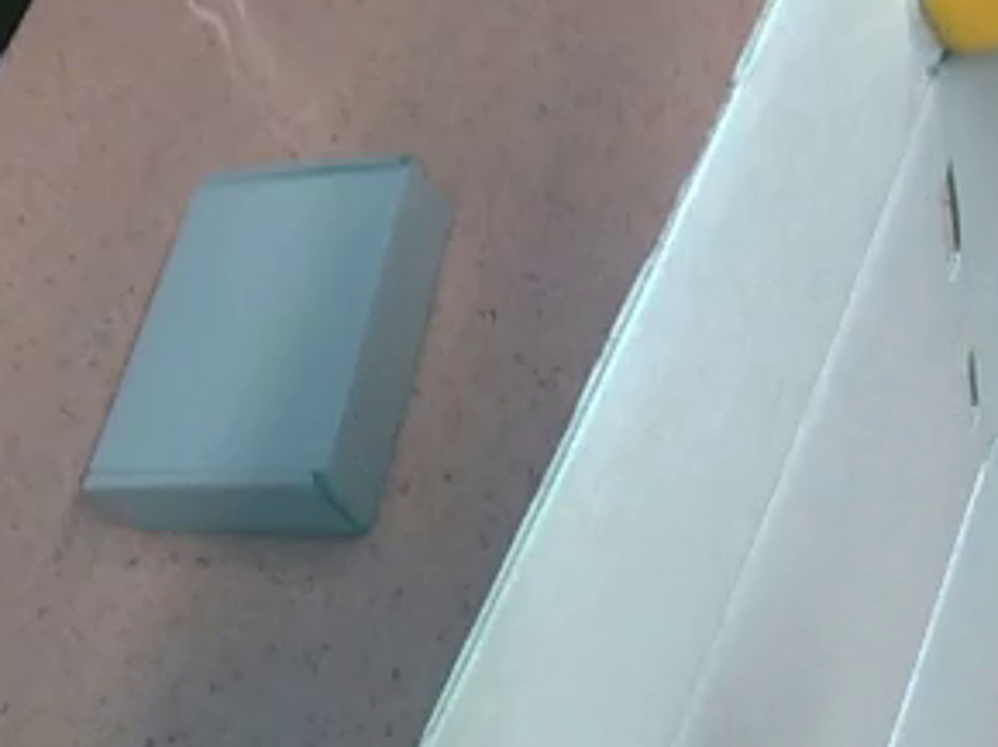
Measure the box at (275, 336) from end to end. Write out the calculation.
Real size ≈ 15.5 cm
Endpoints: (220, 532), (323, 167)
Apparent size = √((323 - 220)² + (532 - 167)²) = 379 px
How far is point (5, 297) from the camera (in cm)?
64.4
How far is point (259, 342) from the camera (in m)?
0.516
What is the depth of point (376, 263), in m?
0.520
